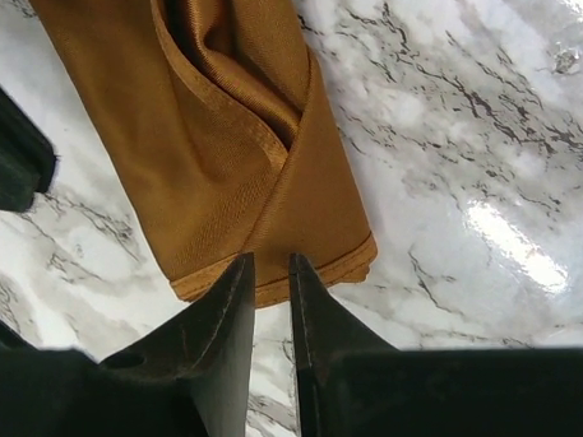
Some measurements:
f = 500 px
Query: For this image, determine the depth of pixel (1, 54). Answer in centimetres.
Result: 19.8
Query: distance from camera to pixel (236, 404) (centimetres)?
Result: 10.1
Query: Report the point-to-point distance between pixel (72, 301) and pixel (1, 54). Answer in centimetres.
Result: 12.1
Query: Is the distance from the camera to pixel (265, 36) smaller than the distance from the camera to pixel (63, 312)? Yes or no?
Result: yes
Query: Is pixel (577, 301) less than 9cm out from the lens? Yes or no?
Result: no
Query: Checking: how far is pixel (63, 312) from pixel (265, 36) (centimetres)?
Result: 18.8
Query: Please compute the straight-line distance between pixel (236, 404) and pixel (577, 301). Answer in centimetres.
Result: 12.9
